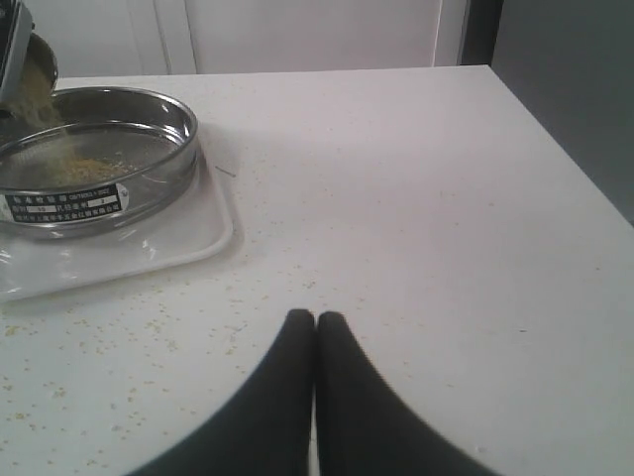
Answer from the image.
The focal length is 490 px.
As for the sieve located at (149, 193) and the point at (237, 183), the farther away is the point at (237, 183).
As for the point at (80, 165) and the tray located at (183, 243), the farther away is the point at (80, 165).
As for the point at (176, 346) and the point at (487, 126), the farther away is the point at (487, 126).
